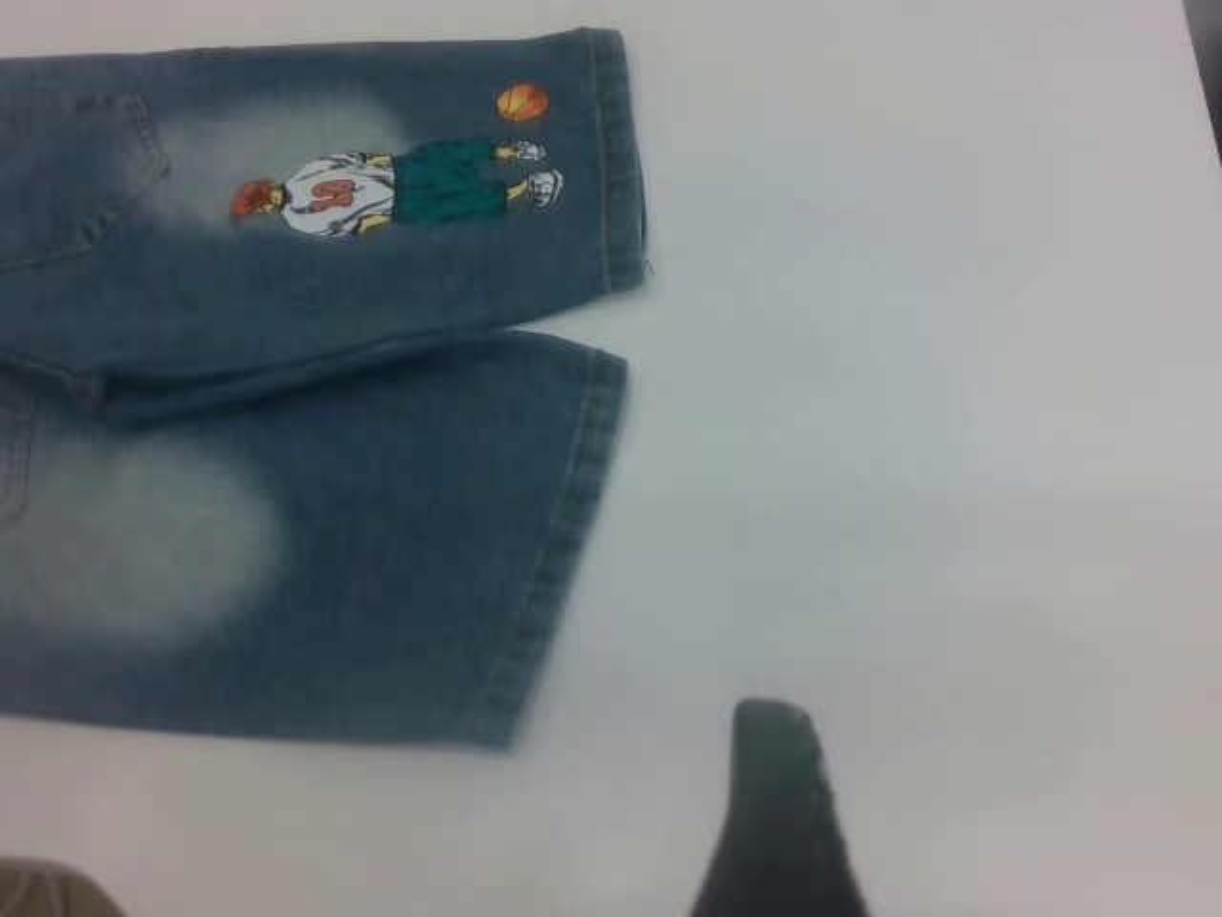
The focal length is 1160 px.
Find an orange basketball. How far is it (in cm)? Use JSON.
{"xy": [520, 104], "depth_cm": 63.0}
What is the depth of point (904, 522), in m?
0.465
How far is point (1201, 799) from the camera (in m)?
0.398
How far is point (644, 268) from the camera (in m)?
0.555
